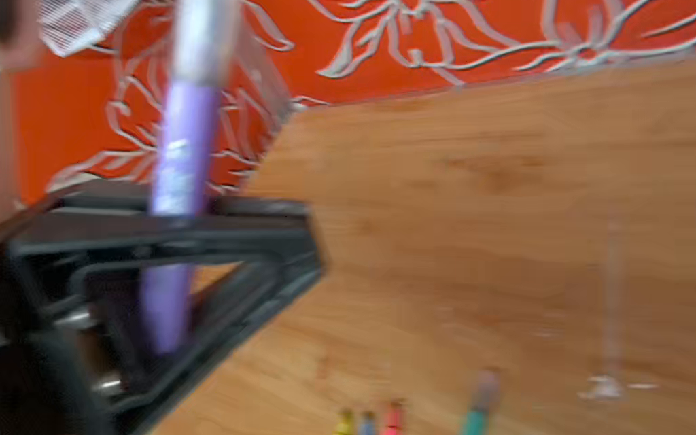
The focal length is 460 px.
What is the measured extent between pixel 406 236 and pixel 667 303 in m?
0.239

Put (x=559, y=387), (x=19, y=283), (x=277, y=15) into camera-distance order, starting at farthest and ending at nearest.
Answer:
1. (x=277, y=15)
2. (x=559, y=387)
3. (x=19, y=283)

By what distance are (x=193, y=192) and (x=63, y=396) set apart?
6.4cm

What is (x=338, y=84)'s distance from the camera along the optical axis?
842mm

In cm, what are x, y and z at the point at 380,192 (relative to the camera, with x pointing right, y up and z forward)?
(3.8, 3.2, 64.5)

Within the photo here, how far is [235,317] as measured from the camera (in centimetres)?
12.4

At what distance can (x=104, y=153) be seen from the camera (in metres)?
0.640

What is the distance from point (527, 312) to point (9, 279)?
1.432ft

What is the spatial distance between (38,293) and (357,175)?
60.2 centimetres

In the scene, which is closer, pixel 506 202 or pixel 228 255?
pixel 228 255

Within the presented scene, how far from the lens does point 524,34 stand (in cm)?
65.6

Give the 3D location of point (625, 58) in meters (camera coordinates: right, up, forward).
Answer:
(0.316, 0.175, 0.629)

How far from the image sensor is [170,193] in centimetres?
11.9

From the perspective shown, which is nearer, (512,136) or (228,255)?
(228,255)

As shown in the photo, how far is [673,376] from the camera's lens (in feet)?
1.275

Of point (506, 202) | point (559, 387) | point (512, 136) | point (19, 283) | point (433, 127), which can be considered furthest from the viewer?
point (433, 127)

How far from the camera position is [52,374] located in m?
0.109

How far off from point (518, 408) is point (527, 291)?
105 millimetres

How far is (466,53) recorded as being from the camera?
70.6 centimetres

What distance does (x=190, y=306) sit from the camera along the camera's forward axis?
12.8 cm

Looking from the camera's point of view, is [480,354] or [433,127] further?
[433,127]

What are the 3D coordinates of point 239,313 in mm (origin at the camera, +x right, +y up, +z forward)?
(-31, -25, 124)

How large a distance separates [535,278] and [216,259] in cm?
41.6
